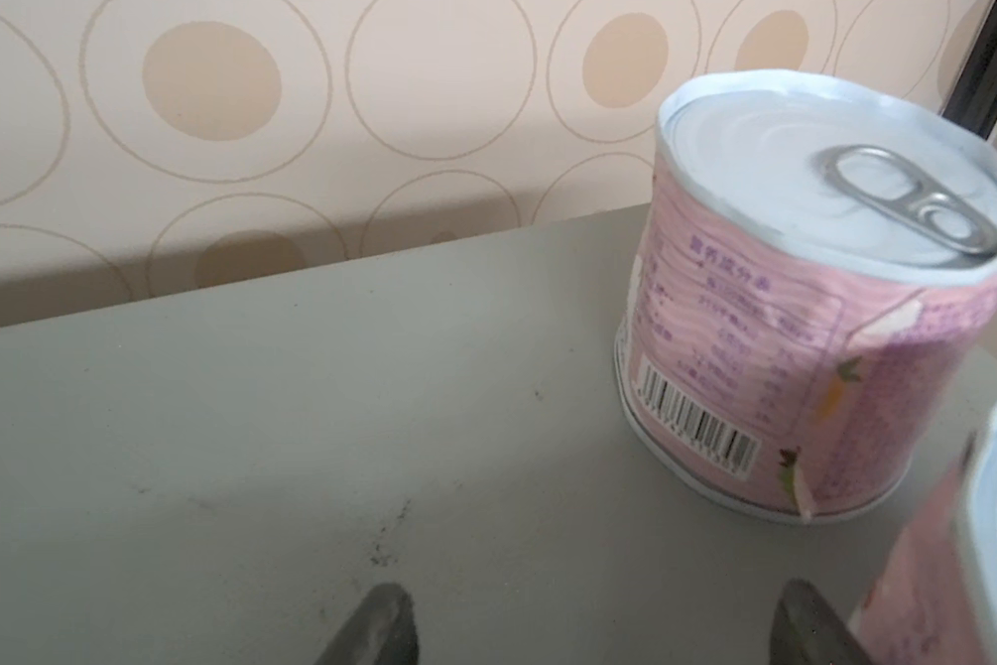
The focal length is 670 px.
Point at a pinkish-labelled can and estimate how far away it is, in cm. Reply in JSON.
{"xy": [846, 230], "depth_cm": 11.4}
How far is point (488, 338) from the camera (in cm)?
16.9
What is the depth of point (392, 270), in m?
0.183
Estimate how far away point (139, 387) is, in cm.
14.4
